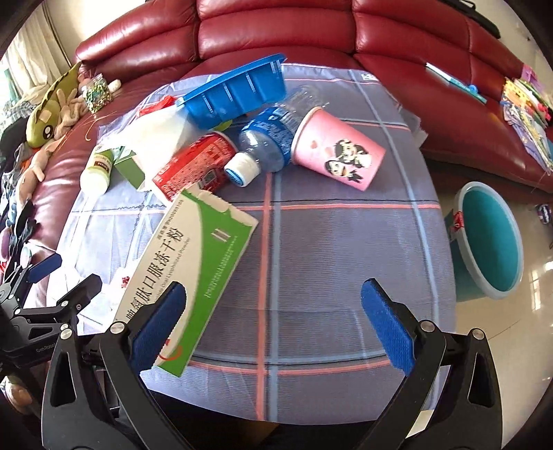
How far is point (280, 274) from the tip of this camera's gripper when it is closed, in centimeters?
6.3

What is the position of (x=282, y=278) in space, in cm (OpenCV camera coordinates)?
(0.8, 5.0, 18.9)

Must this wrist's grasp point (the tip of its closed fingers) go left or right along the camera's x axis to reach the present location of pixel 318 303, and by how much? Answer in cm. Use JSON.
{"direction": "right", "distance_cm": 3.9}

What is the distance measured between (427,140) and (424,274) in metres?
0.440

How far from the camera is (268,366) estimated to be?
0.501ft

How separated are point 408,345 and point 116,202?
358 mm

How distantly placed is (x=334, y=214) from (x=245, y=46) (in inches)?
35.73

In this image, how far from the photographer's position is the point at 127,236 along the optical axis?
22.6cm

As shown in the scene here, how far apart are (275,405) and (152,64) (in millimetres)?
1242

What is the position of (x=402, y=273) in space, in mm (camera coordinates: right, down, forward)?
(127, 50, 177)

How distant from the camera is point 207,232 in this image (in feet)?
0.550

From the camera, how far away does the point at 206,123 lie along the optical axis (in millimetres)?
233

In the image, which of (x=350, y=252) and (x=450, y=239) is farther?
(x=450, y=239)

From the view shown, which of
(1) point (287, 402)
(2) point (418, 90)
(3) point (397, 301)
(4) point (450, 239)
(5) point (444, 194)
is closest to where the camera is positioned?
(1) point (287, 402)

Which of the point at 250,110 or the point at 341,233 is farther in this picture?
the point at 250,110

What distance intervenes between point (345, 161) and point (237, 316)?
6.93 inches

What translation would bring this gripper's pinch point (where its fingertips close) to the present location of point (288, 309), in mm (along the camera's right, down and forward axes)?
(12, 39, 46)

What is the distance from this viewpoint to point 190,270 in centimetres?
15.6

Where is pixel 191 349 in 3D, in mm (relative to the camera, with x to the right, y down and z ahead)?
(-65, 100, 138)

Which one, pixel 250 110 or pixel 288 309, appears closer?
pixel 288 309

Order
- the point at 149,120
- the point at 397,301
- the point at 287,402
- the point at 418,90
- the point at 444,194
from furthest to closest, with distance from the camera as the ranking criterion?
the point at 444,194
the point at 418,90
the point at 149,120
the point at 397,301
the point at 287,402

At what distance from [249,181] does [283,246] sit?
73 millimetres

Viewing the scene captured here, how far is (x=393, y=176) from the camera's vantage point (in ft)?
0.757

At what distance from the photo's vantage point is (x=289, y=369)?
0.491 ft

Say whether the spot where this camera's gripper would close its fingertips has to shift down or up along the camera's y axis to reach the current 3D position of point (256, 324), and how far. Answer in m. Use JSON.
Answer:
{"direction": "down", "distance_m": 0.052}

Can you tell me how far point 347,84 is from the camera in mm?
348

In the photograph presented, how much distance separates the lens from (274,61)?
7.12 inches
